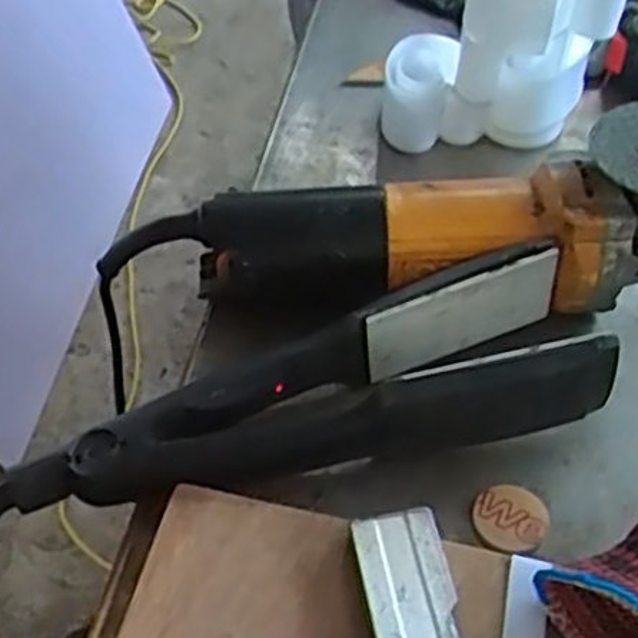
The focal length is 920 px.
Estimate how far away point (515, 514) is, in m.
0.410
